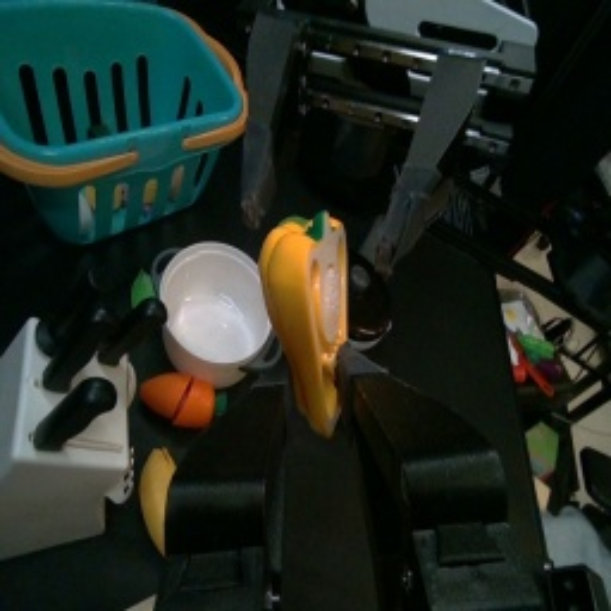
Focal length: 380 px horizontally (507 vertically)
the depth at the spot at [435, 478]? 72 mm
Distance from the spot at [435, 478] to the spot at [244, 554]? 38 mm
Estimate the true distance between the spot at [215, 545] and the spot at [187, 507]. 8 mm
Under 35 mm from the camera, the spot at [215, 545]? no
Work out how far the spot at [187, 507] is from the camera's viewpoint. 70 mm
Where along the depth axis is the spot at [227, 492], counting from the camera? 71 mm
